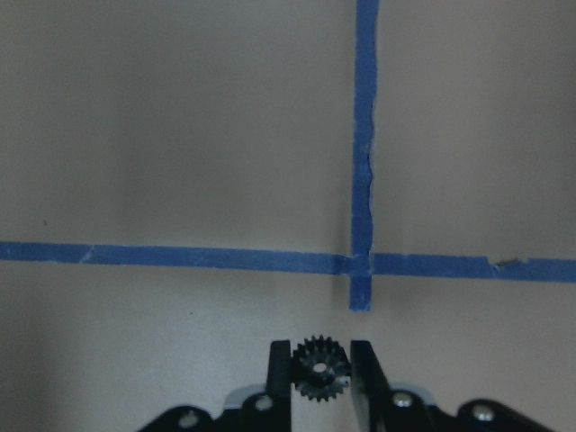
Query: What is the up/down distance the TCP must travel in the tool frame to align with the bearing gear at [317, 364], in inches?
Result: 0.1 up
